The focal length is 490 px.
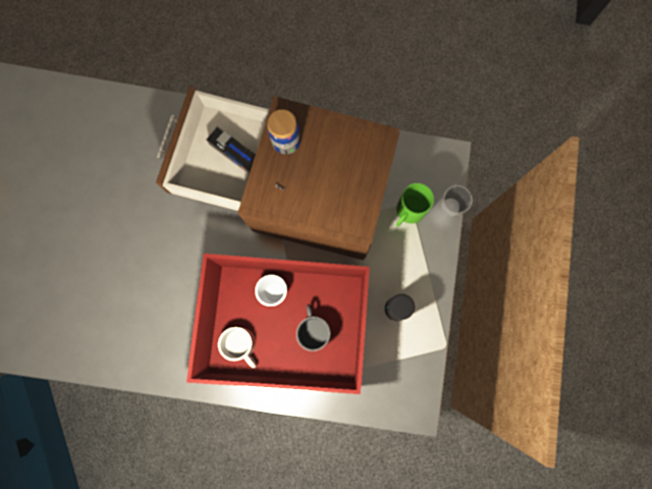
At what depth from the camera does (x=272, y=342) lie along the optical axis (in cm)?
132.8

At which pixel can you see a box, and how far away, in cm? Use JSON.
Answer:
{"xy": [231, 149], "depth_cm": 126.3}

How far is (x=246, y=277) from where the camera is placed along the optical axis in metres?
1.36

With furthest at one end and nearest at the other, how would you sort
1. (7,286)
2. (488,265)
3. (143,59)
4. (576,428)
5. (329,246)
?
1. (143,59)
2. (576,428)
3. (488,265)
4. (7,286)
5. (329,246)

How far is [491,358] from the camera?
5.520 ft

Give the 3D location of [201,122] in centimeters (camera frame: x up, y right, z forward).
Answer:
(31.9, -32.5, 131.6)

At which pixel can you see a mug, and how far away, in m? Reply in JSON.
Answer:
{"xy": [414, 202], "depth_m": 1.390}

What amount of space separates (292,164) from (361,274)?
335 mm

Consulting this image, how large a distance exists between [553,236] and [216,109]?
3.207 feet

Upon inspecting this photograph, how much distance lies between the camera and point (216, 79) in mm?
2414

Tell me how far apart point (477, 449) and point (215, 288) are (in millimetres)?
1450

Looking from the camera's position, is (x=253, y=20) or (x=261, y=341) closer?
(x=261, y=341)

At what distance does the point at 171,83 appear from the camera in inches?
95.03

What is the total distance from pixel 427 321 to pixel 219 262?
576 millimetres

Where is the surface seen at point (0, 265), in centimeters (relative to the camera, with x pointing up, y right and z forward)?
(-5.6, -86.5, 138.3)

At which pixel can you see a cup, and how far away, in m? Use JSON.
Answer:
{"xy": [270, 290], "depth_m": 1.349}

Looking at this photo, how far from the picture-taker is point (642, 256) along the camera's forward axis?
222.9 cm

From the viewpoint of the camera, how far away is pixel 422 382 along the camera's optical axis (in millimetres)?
1308

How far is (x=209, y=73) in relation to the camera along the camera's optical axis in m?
2.42

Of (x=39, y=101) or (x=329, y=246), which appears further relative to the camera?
(x=39, y=101)
